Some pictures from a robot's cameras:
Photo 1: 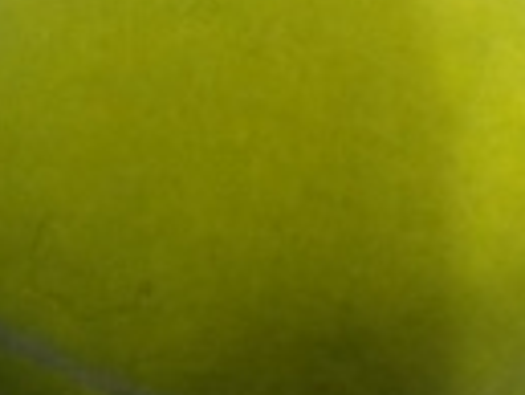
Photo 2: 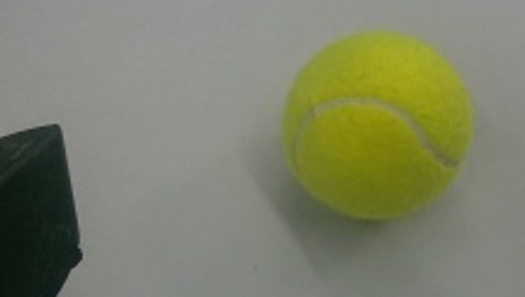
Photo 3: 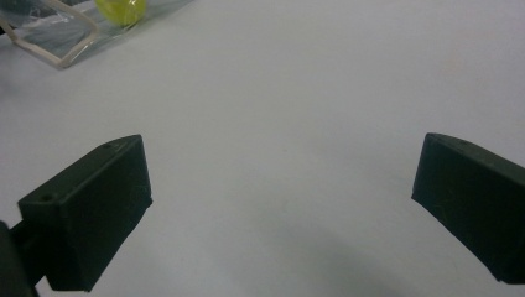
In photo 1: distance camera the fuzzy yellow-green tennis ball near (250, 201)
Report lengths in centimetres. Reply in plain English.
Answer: It's roughly 7.0 cm from the lens.
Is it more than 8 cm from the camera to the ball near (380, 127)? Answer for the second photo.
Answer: Yes.
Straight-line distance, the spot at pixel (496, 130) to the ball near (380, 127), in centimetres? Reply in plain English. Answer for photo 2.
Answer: 9.1 cm or so.
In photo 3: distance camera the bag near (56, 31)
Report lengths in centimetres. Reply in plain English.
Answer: Estimated at 47.4 cm.
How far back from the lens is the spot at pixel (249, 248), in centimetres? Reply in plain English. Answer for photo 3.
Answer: It's about 14.5 cm away.
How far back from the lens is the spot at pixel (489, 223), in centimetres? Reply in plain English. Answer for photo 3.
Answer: About 6.7 cm.
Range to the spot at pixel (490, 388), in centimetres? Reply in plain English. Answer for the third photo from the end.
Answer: That's 7.7 cm.
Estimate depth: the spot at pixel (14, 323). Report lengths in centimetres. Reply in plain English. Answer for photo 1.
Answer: Maybe 7.4 cm.
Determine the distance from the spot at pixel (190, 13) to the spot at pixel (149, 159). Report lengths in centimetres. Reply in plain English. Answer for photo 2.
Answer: Close to 8.5 cm.
